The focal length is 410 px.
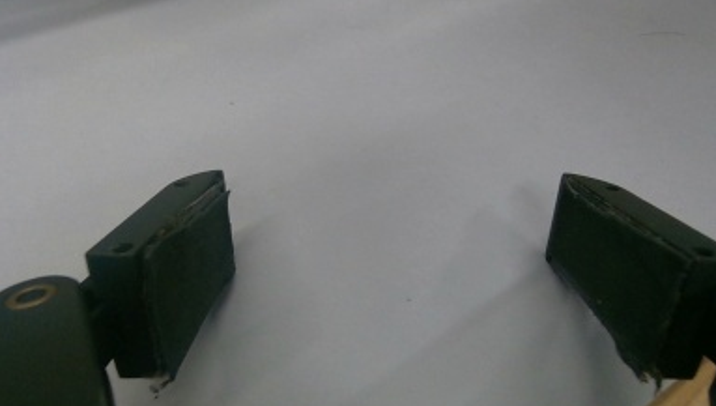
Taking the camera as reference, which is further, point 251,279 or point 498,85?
point 498,85

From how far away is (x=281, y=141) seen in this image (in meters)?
0.126

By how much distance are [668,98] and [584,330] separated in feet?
0.318

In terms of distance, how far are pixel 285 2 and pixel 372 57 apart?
5.1 cm

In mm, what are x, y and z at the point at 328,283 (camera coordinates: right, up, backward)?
(-7, -20, -100)

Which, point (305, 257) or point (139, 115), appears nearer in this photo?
point (305, 257)

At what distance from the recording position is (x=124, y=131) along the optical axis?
0.421 ft

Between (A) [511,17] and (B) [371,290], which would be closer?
(B) [371,290]

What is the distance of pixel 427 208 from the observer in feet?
0.369

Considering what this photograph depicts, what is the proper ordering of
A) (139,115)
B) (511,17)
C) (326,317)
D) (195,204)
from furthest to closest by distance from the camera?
1. (511,17)
2. (139,115)
3. (326,317)
4. (195,204)

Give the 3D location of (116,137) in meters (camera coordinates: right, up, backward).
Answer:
(-0.075, 0.020, -0.127)

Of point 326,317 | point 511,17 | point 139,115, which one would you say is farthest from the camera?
point 511,17

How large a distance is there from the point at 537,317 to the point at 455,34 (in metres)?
0.112

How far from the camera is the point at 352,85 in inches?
5.55

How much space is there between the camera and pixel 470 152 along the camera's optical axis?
4.87 inches

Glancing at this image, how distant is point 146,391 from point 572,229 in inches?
3.69

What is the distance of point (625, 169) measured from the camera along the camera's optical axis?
0.396 feet

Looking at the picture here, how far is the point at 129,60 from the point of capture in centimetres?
14.8

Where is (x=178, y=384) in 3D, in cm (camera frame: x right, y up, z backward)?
(-3.9, -3.9, -8.7)

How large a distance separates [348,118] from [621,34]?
0.118 meters

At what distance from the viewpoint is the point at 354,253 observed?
0.105 meters

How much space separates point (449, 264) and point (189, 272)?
62mm

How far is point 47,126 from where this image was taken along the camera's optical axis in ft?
0.425
